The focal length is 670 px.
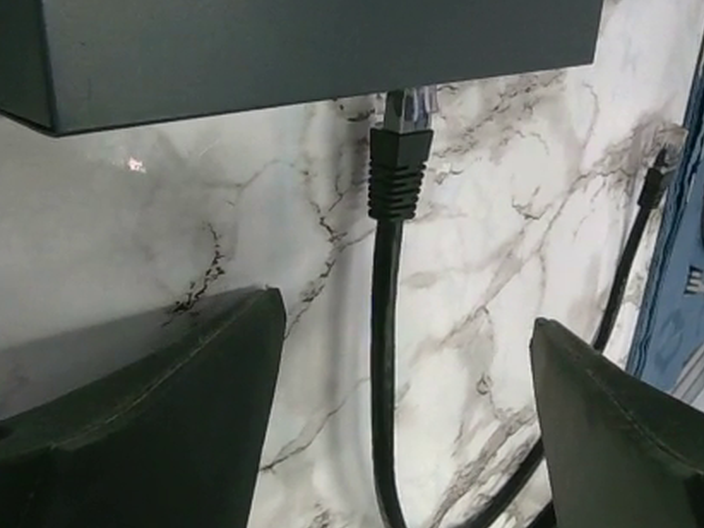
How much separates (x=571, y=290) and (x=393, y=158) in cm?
18.3

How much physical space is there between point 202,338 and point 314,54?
5.7 centimetres

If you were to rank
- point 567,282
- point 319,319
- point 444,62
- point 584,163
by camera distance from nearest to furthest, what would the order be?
point 444,62 < point 319,319 < point 584,163 < point 567,282

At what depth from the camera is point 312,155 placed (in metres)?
0.152

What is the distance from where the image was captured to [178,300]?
5.37 inches

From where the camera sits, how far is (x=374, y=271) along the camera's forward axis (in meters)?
0.167

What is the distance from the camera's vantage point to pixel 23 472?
69 mm

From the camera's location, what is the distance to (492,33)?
145mm

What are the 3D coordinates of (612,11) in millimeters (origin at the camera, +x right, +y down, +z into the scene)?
(101, -98, 249)

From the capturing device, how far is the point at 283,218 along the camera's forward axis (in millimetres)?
151

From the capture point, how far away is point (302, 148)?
0.487ft

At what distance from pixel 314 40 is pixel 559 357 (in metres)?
0.067

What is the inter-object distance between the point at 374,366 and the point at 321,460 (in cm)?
3.5

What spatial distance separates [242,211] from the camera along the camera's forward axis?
5.57 inches

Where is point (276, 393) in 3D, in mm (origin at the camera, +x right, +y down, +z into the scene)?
(-18, 32, 167)

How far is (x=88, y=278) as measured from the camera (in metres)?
0.120

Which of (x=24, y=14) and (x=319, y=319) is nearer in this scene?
(x=24, y=14)

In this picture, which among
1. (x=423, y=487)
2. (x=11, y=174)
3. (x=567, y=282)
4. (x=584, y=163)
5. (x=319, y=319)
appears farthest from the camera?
(x=567, y=282)

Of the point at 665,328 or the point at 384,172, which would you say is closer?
the point at 384,172

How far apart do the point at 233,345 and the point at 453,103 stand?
96 millimetres

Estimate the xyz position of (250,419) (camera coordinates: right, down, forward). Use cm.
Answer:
(-2.1, 3.3, 14.8)

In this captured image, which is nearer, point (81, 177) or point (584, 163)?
point (81, 177)

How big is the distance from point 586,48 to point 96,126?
145 mm
